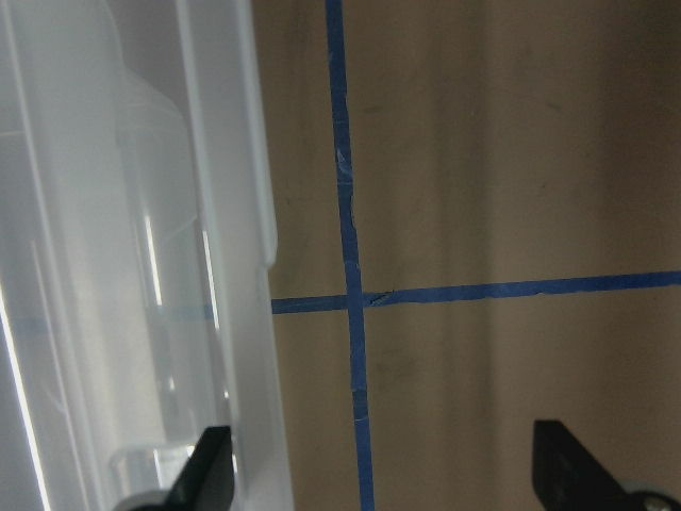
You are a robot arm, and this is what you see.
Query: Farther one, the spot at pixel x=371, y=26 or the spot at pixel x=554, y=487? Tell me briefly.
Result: The spot at pixel x=371, y=26, it's more distant.
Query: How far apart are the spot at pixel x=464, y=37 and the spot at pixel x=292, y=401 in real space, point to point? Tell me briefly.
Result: Close to 25.8 cm.
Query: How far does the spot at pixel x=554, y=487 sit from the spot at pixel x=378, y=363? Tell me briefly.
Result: Around 20.7 cm, point to point.
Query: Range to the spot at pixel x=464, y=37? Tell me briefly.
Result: Depth: 29.5 cm.
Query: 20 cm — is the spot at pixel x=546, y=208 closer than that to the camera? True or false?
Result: false
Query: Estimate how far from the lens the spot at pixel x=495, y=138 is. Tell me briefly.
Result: Depth: 30.7 cm.
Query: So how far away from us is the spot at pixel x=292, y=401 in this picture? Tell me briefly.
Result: About 33.9 cm.
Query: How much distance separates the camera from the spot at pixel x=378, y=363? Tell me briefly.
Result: About 33.4 cm.
